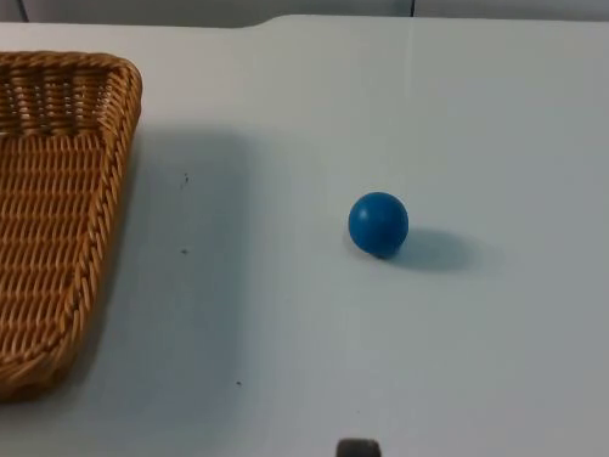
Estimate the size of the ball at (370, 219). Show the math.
True size ≈ 4.3 cm
Edge pixels: (350, 209), (406, 237)
Apparent size = √((406 − 350)² + (237 − 209)²) = 63 px
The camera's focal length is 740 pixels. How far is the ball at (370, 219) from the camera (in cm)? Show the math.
Distance = focal length × true size / apparent size = 740 × 4.3 / 63 = 50.5 cm
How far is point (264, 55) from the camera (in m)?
0.705
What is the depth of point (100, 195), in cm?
51.0
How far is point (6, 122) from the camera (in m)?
0.592
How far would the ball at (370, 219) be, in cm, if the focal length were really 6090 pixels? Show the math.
Distance = focal length × true size / apparent size = 6090 × 4.3 / 63 = 415.7 cm
